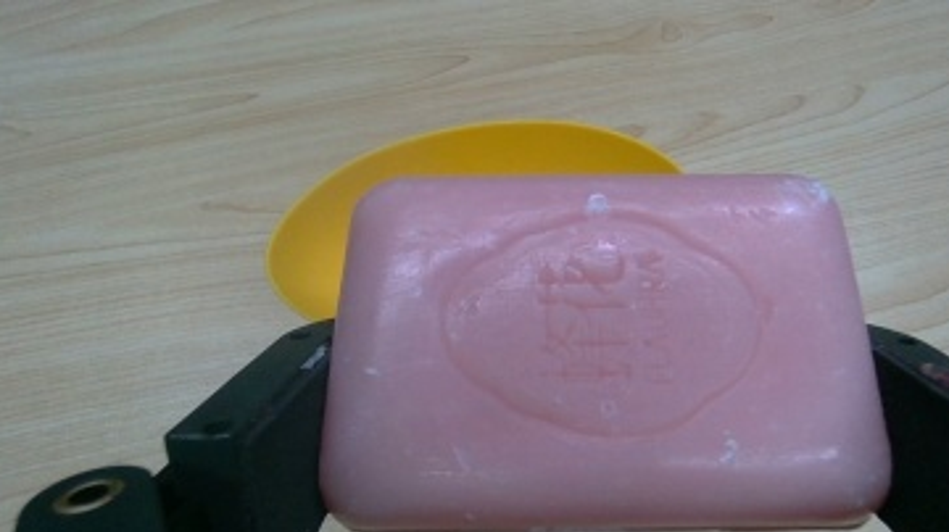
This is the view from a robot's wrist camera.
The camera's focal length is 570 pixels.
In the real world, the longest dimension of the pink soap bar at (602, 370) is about 7 cm.
